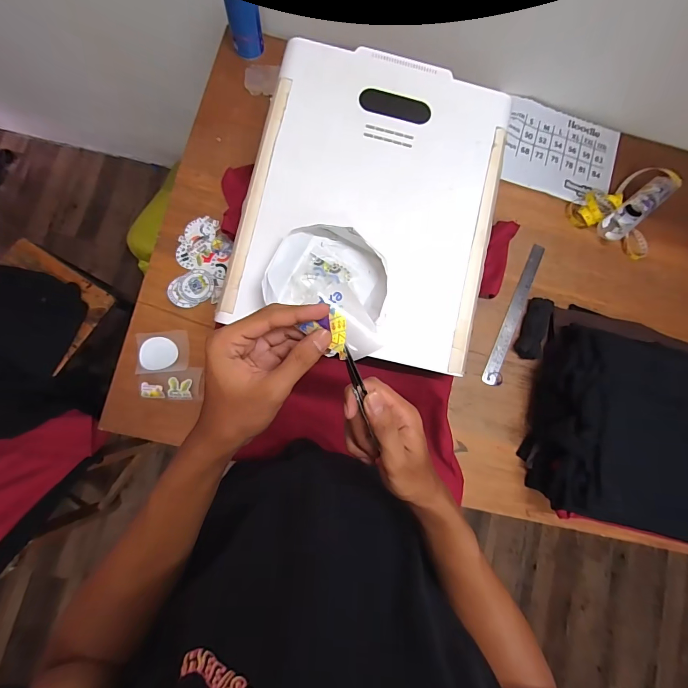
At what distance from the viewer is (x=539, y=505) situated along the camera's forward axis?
71.3 cm

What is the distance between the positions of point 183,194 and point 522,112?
77.5cm

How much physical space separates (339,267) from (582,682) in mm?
2016

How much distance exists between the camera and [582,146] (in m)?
0.826

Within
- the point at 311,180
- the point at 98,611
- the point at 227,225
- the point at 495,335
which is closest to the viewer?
the point at 98,611

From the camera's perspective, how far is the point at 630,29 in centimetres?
73.8

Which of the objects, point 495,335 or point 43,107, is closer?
point 495,335

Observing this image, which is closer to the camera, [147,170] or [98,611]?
[98,611]

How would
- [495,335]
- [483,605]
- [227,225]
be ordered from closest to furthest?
[483,605] → [227,225] → [495,335]

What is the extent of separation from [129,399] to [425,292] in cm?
60.0

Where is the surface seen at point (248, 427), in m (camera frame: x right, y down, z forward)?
(-0.075, 0.066, 0.284)

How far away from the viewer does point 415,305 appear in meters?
0.584

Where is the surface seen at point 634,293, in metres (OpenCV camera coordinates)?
(0.646, -0.112, 0.798)

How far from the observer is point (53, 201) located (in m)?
1.550

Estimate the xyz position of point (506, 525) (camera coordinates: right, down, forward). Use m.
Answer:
(0.673, 0.754, 1.491)

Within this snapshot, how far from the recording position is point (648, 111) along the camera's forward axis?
81.3cm

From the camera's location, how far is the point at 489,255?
0.756 m

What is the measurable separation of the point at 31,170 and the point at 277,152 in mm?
1666

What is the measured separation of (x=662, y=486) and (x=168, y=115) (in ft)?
7.176

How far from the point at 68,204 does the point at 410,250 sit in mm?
1696

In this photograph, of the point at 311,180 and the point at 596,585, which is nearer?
the point at 311,180

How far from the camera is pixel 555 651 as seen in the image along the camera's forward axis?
1491 millimetres

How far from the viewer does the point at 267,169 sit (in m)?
0.579
